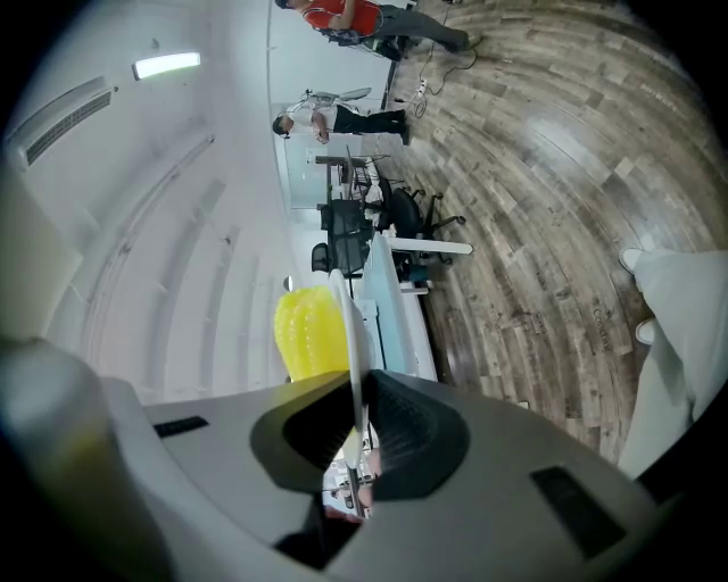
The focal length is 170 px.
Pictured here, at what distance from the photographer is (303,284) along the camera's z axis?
643.6 cm

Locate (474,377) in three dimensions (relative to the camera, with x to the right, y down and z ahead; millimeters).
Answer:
(873, 714, 1132)

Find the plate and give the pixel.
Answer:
[352,341]

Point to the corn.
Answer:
(309, 330)

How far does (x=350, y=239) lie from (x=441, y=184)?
1.043 metres

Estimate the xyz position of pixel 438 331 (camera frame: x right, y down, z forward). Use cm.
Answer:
(75.3, 44.3, 164.1)

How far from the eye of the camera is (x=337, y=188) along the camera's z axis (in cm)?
248.4

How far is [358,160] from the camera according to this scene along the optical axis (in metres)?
3.219

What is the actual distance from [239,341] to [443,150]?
561.3 cm

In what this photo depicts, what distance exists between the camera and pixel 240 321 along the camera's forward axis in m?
4.112

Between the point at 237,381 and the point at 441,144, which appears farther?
the point at 237,381

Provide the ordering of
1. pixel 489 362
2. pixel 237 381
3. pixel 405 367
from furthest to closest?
pixel 237 381
pixel 489 362
pixel 405 367

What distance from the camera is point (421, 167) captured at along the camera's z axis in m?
1.702

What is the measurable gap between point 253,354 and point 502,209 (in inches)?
239.01

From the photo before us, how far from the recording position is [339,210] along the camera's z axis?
205.8cm

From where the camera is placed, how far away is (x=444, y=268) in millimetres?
1528

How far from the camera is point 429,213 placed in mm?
1475

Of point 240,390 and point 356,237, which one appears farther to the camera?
point 240,390

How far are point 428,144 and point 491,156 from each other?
3.132 feet
